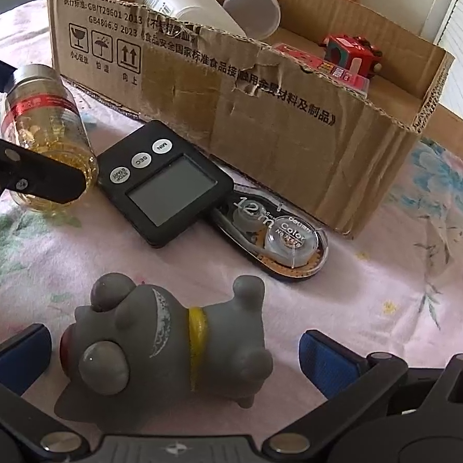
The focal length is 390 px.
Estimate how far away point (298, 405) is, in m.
0.141
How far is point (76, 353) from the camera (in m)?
0.120
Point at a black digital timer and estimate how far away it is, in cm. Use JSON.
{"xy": [164, 186], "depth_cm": 18.9}
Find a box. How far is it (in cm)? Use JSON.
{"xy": [293, 119], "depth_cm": 16.9}
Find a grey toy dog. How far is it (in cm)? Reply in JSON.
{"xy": [168, 351], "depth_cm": 11.5}
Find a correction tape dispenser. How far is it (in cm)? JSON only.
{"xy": [276, 239], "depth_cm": 18.0}
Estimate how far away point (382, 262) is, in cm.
19.0
